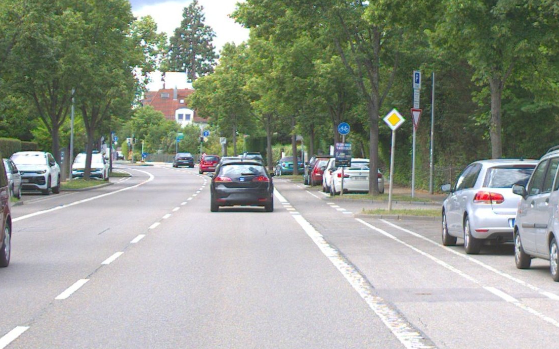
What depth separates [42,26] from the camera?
5157 centimetres

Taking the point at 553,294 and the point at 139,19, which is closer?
the point at 553,294

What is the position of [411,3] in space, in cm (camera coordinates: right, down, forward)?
(339, -439, 4455)

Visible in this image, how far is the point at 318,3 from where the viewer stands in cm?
5505

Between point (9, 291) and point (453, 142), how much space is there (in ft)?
168

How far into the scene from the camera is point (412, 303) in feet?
59.6

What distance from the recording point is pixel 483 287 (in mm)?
20383

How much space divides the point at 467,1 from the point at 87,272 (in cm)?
2025

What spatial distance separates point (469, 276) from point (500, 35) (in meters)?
20.8

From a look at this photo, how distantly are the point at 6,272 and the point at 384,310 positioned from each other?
22.7 feet

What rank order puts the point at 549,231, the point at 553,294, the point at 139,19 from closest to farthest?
1. the point at 553,294
2. the point at 549,231
3. the point at 139,19

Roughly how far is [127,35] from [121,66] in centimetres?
141

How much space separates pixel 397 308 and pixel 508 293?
2099 millimetres

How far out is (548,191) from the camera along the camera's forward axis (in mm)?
22873

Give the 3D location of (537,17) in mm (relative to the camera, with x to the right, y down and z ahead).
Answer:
(6276, -3789, 41984)

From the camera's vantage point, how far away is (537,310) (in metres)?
17.4

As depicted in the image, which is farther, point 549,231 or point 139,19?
point 139,19

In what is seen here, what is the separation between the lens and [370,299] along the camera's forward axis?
61.3 ft

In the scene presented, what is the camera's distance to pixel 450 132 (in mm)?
68382

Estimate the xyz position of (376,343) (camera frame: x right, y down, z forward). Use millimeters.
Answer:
(808, 1400, 14395)

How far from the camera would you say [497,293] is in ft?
63.3

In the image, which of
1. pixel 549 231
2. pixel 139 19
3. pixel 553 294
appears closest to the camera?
pixel 553 294
